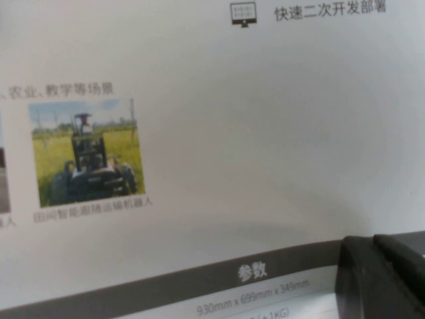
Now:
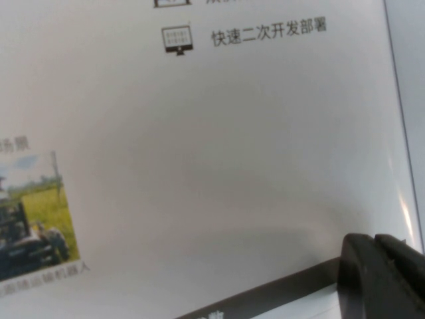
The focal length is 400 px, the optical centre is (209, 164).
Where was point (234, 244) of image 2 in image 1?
[287, 191]
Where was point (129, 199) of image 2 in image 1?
[197, 136]
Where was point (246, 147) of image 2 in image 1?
[304, 103]
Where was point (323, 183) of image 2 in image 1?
[375, 146]
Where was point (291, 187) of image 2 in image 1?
[344, 145]
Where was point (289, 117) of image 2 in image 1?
[346, 80]
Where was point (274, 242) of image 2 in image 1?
[325, 195]
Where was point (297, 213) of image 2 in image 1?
[348, 170]
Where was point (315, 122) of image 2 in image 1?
[370, 88]
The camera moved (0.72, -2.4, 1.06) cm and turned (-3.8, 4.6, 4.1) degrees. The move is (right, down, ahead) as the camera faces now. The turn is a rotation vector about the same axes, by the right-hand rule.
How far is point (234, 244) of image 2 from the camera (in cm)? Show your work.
Same point in image 1: (287, 191)
Lens distortion: small
With the camera's turn undone = (287, 191) rotated by (3.8, -4.6, -4.1) degrees = (255, 160)
Parallax in y = 160 - 244 = -84 px
Pixels from centre = 160 - 164 = -4 px
Depth = (focal length * move down - pixels from centre * move ahead) / parallax = (400 * (-2.4) - (-4) * 1.06) / (-84) = (-960 - (-4.24)) / (-84) = -955.76 / (-84) = 11.4 cm
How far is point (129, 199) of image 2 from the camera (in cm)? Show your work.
Same point in image 1: (197, 136)
Lens distortion: small
With the camera's turn undone = (197, 136) rotated by (3.8, -4.6, -4.1) degrees = (162, 111)
Parallax in y = 111 - 199 = -88 px
Pixels from centre = 111 - 164 = -53 px
Depth = (focal length * move down - pixels from centre * move ahead) / parallax = (400 * (-2.4) - (-53) * 1.06) / (-88) = (-960 - (-56.18)) / (-88) = -903.82 / (-88) = 10.3 cm
